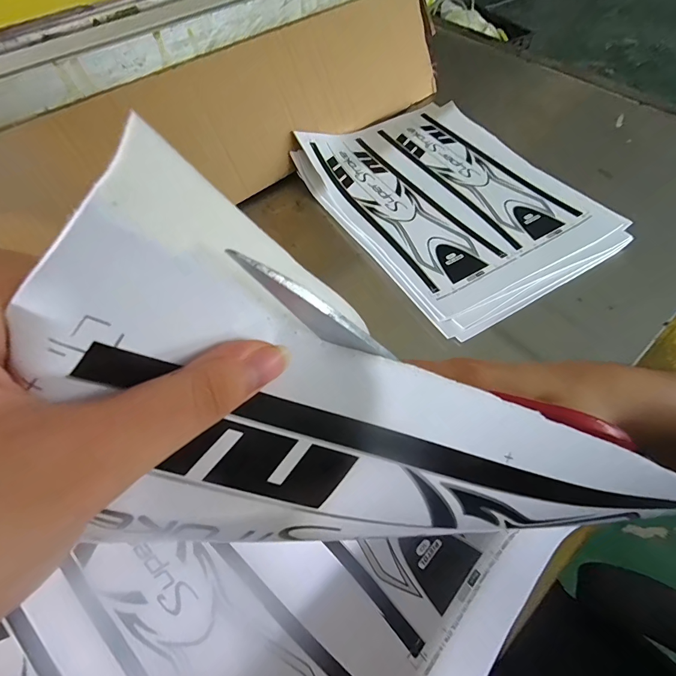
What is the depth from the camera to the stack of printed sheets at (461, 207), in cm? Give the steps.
Opposite edges: (296, 132), (483, 332)
True size across the view ≈ 32.5 cm
Size in the image = √((483 − 296)² + (332 − 132)²) = 274 px
Focal length ≈ 380 px
Distance from the camera = focal length × true size / size in the image = 380 × 32.5 / 274 = 45.1 cm
